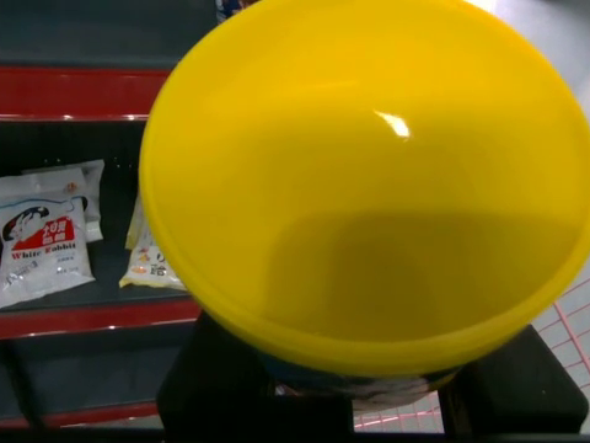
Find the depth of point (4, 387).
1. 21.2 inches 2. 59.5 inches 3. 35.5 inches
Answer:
3
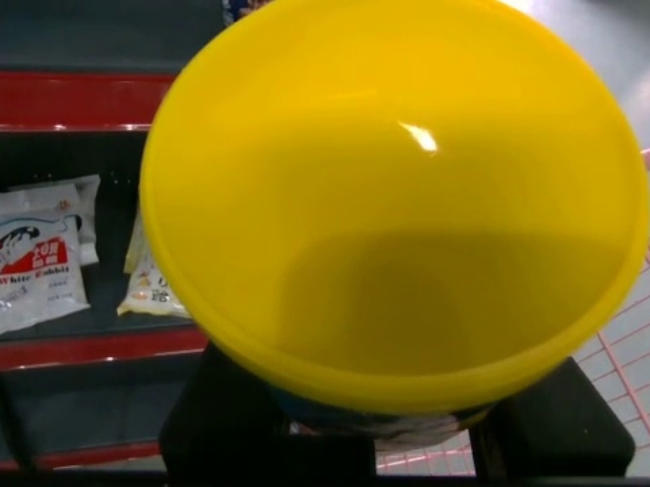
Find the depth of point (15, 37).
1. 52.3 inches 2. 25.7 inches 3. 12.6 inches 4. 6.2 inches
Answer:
3
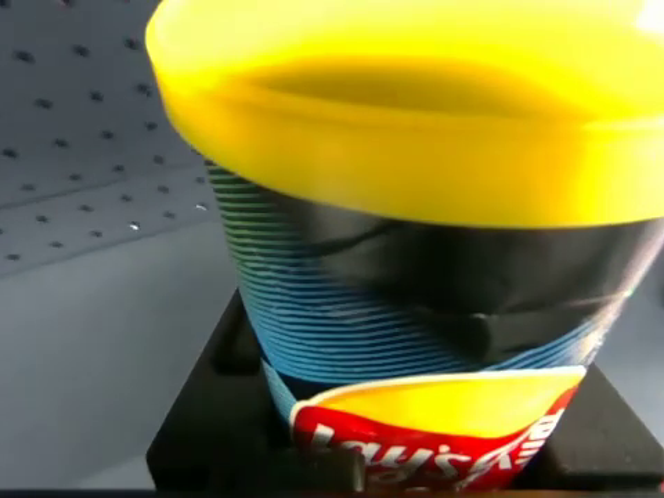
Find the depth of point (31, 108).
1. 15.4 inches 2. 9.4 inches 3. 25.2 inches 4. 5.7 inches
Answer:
2
